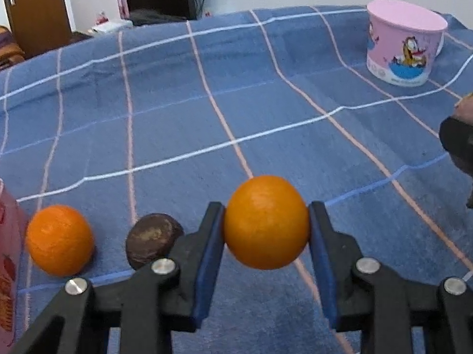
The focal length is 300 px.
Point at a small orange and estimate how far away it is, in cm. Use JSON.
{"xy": [267, 216], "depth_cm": 10.4}
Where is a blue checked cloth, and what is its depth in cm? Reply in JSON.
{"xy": [122, 126], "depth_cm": 26.8}
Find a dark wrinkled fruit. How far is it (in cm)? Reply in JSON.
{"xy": [152, 238], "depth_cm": 14.4}
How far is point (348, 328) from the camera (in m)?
0.064
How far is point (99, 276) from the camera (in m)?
0.143
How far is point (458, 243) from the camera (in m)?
0.146
